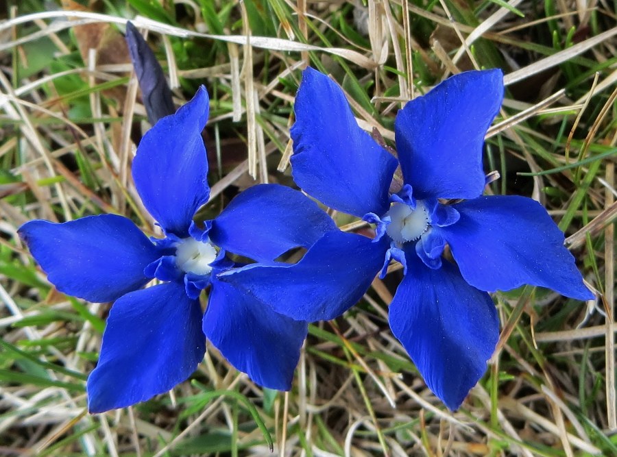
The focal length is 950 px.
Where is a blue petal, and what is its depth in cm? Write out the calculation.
Location: (315, 278)
Endpoints: (221, 279), (382, 260)
Span in pixels = √((382 - 221)² + (279 - 260)²) = 162 px
Physical span ≈ 1.3 cm
Depth = focal length × physical span / span in pixels = 950 × 1.3 / 162 = 7.6 cm
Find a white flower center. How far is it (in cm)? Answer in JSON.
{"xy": [195, 256], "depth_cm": 8.8}
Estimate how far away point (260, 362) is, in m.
0.080
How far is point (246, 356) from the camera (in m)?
0.080
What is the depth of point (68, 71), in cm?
10.5
